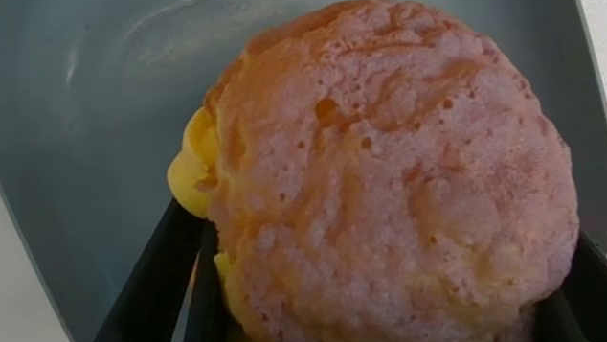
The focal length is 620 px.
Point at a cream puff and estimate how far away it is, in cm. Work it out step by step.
Location: (402, 149)
Edges: (215, 268), (574, 184)
Apparent size = √((574 - 215)² + (268 - 184)²) = 369 px
Physical size ≈ 5.7 cm
Distance from the camera = focal length · physical size / apparent size = 620 · 5.7 / 369 = 9.6 cm
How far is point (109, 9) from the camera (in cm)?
14.8
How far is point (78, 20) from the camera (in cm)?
14.6
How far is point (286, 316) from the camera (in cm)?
8.9
